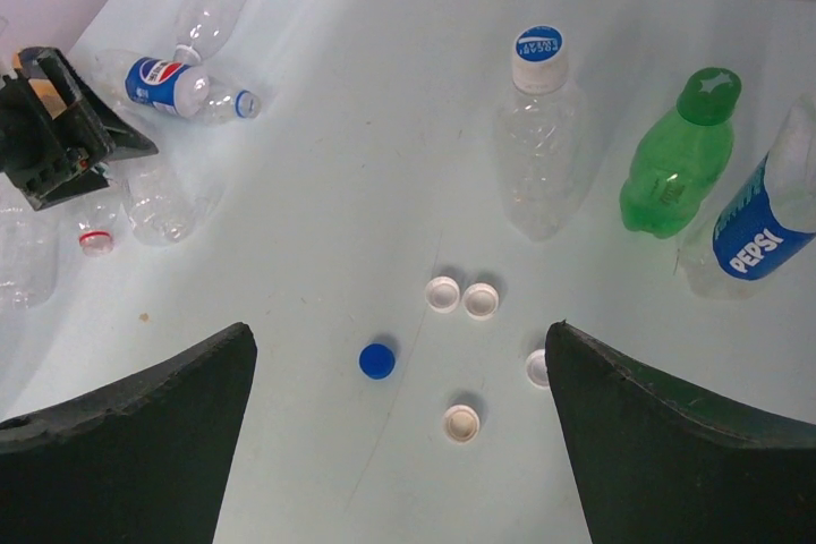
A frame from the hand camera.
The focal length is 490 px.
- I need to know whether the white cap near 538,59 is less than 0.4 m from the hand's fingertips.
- Yes.
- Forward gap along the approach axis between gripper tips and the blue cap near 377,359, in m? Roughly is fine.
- About 0.13 m, forward only.
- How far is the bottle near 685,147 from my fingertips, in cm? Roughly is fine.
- Around 27 cm to the bottle near 685,147.
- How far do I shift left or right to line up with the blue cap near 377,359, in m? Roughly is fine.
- About 0.02 m left, I think.
